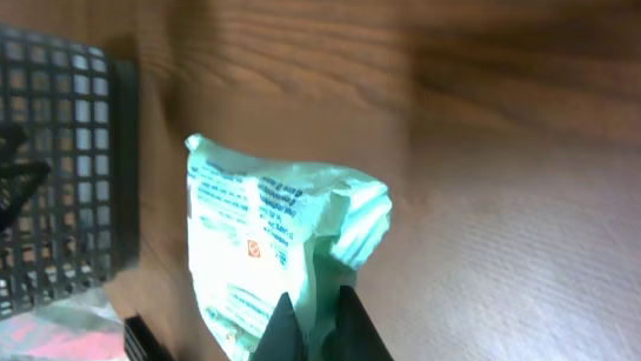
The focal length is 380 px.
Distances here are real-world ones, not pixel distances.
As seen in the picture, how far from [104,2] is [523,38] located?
66.9cm

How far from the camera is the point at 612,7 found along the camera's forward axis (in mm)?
152

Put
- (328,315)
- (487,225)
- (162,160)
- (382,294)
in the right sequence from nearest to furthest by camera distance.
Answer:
(328,315), (487,225), (382,294), (162,160)

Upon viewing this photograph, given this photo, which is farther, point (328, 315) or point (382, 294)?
point (382, 294)

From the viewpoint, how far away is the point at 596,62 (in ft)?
0.51

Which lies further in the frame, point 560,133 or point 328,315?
point 560,133

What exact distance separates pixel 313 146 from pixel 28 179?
30.7 cm

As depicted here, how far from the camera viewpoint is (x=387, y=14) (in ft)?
0.74

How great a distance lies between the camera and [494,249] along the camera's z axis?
0.627ft

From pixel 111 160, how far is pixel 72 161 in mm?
50

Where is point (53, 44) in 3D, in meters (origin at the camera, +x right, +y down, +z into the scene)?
(-0.318, -0.163, 0.440)

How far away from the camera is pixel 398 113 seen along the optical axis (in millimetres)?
226

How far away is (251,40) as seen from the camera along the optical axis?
32.4cm

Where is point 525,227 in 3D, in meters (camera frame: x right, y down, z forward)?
(0.095, 0.022, 0.181)

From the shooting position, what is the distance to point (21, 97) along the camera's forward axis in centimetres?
42.2

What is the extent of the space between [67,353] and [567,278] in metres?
1.11

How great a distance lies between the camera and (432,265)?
21.7 cm

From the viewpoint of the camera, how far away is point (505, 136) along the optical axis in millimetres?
184

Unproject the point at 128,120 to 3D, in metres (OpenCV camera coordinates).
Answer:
(-0.271, -0.085, 0.528)

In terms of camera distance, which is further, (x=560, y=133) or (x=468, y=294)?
(x=468, y=294)

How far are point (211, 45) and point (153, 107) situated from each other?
0.17m

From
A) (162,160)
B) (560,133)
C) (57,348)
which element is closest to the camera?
(560,133)

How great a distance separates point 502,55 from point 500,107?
0.02 metres
